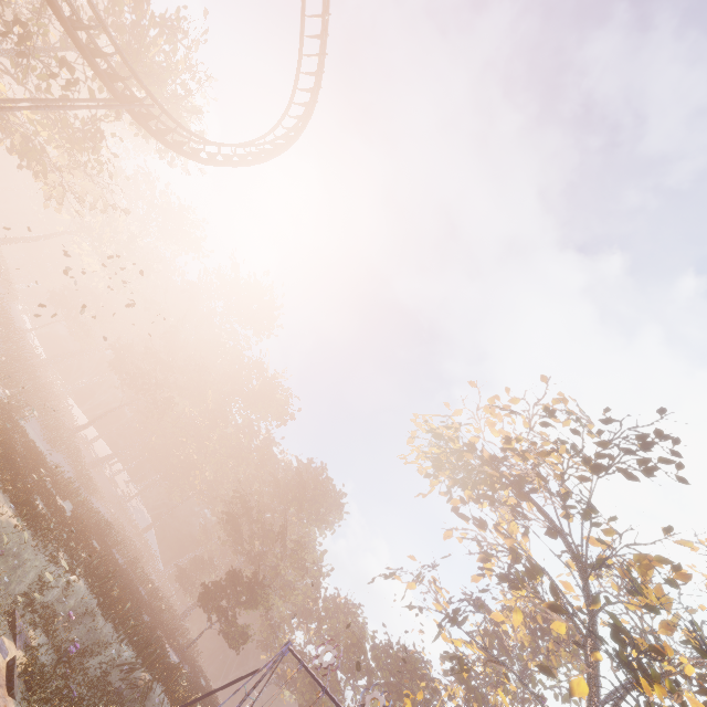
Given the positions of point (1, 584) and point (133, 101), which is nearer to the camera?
point (1, 584)

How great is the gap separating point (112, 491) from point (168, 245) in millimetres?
48830

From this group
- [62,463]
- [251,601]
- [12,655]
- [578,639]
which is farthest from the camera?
[62,463]

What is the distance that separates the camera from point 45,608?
14.4 metres

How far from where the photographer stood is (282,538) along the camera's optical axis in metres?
45.9

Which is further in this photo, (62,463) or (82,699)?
(62,463)

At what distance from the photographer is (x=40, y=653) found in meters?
12.2

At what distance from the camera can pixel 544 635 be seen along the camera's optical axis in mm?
37594

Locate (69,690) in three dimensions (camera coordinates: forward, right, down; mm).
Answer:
(11719, -9430, 11188)

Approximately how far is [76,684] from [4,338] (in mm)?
38621

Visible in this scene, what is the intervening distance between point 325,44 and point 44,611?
101 ft

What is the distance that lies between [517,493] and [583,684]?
8.08 metres

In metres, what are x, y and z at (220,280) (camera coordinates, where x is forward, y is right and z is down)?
(69.56, -26.19, -14.46)

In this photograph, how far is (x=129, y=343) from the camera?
5916 centimetres

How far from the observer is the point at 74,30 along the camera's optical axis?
13.3 m

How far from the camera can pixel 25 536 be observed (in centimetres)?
1150

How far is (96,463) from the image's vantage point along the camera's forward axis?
5700 centimetres

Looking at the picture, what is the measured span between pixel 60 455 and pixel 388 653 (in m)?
45.9

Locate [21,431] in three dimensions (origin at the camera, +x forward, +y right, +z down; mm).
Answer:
(25625, -24063, 5646)

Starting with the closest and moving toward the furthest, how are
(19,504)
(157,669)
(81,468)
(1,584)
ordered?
(1,584) < (19,504) < (157,669) < (81,468)

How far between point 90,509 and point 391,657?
37.0 m

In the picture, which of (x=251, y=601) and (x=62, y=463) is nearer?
(x=251, y=601)

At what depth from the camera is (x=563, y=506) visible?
19031 mm
